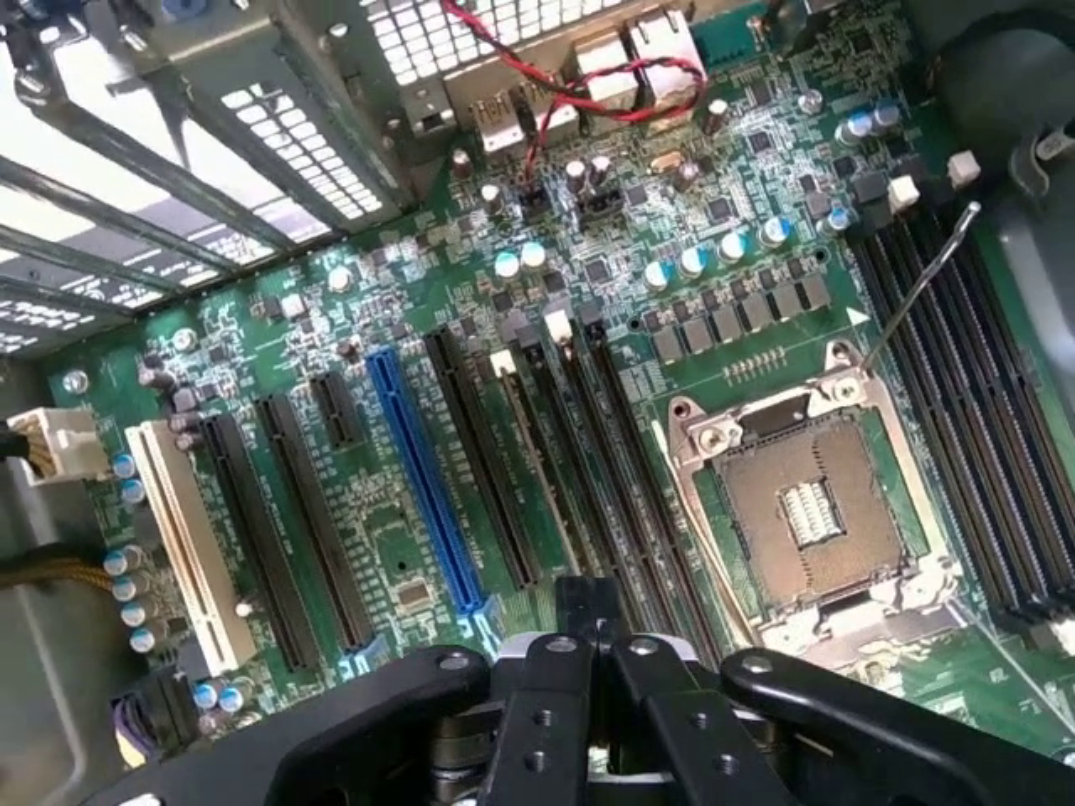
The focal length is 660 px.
- If the ram and the open processor socket swapped places, on which side of the ram would the open processor socket then be in the image, right or left?
- Left.
- If every pixel's x is replaced by image width minus x, does the ram then sit to the left or right of the open processor socket?
- Right.
